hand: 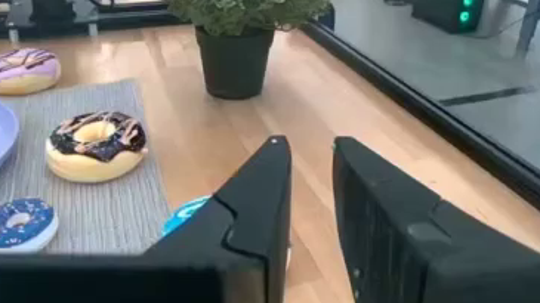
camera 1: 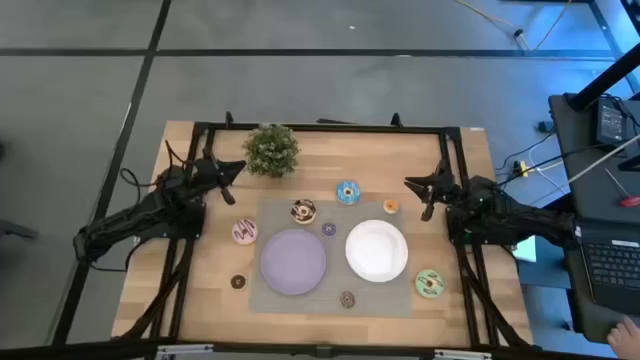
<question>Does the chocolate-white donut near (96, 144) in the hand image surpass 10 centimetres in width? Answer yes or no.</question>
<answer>No</answer>
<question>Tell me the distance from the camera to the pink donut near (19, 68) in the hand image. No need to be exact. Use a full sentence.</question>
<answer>Looking through the camera, the pink donut near (19, 68) in the hand image is about 52 centimetres away.</answer>
